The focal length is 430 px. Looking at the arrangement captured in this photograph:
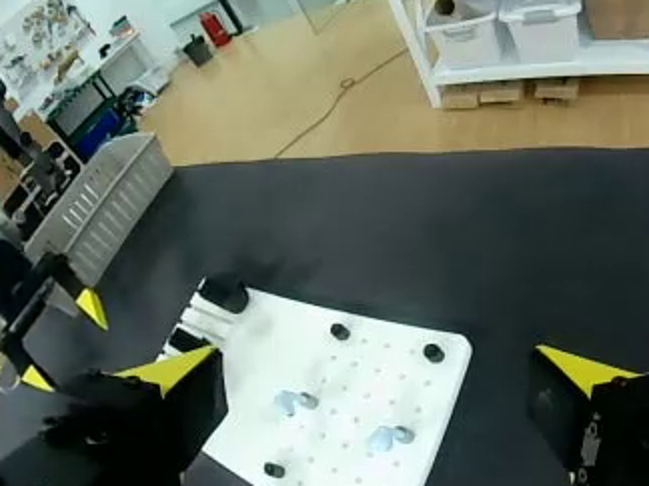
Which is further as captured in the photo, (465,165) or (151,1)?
(151,1)

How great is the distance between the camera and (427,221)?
0.366 m

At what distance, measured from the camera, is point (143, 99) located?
3.887 metres

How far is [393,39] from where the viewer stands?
2.348 meters

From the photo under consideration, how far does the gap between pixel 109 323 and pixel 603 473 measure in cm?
58.1

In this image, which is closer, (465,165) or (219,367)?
(219,367)

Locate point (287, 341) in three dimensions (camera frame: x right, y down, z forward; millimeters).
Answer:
(-33, 83, 354)

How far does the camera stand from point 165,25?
418.0 cm

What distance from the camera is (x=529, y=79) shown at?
1.515 metres

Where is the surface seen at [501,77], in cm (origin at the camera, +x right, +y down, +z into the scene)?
(67.1, -64.1, 144.2)

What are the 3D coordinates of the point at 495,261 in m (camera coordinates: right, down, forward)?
(0.130, 0.015, 0.307)

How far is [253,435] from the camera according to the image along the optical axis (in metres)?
0.313

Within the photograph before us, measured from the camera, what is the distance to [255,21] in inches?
153.31

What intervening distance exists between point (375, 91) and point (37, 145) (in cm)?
198.6

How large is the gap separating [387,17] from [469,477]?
117.04 inches

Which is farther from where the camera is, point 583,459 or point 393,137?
point 393,137

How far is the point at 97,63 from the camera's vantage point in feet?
11.665

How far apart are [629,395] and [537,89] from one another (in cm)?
166.6

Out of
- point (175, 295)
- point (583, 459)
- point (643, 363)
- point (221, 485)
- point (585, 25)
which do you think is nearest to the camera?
point (583, 459)

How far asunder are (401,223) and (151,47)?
4755 millimetres

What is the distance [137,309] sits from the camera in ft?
1.659

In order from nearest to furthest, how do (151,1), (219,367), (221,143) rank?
(219,367), (221,143), (151,1)

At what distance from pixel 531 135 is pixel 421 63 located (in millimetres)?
542
